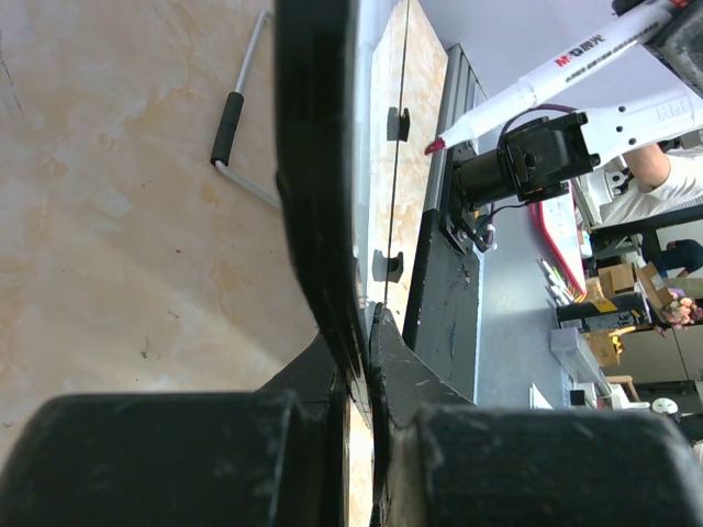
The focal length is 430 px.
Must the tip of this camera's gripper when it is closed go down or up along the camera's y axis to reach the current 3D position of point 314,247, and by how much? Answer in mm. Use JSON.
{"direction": "up", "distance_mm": 21}

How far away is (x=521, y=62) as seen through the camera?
2.359 ft

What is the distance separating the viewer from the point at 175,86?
24.1 centimetres

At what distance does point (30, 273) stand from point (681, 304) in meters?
3.104

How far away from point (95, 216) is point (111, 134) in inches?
1.73

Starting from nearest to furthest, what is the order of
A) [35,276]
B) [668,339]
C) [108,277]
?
[35,276] < [108,277] < [668,339]

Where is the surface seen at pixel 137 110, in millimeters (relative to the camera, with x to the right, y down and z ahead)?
(-113, -80, 220)

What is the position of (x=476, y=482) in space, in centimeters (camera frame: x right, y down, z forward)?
(0.8, 1.5, 3.0)

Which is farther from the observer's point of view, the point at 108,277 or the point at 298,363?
the point at 108,277

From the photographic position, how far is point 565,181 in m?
0.459

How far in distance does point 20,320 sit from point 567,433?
19.3 cm

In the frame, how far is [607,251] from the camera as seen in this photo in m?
2.978

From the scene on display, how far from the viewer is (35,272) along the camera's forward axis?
168 millimetres

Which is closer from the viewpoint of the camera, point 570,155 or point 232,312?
point 232,312

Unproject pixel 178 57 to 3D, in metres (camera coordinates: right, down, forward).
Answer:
(-0.104, -0.120, 0.248)

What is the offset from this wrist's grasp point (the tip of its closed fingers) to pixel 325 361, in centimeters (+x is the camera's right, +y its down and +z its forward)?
(-0.8, 0.3, -5.3)

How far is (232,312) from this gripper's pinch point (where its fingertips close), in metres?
0.114

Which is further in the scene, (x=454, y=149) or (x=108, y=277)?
(x=454, y=149)

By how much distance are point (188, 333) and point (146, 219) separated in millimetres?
60

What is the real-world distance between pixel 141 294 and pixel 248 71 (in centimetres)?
17.3

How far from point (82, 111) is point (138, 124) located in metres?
0.026

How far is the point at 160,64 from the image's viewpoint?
237mm

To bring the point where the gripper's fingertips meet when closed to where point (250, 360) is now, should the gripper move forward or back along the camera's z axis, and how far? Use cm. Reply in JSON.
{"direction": "forward", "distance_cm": 9.1}

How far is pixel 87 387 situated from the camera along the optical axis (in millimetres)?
174

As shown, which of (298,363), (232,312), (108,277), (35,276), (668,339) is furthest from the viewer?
(668,339)

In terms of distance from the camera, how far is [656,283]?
2.645 m

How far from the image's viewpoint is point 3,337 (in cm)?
15.6
